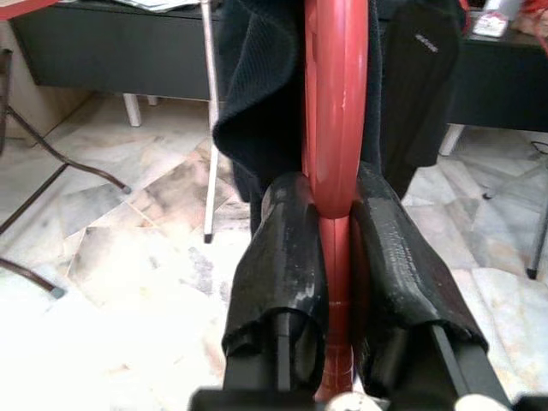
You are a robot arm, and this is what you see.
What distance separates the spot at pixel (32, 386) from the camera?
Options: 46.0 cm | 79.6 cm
79.6 cm
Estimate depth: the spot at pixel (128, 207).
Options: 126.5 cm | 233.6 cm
126.5 cm
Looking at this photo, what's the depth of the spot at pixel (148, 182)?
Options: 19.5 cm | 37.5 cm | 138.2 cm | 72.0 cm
138.2 cm
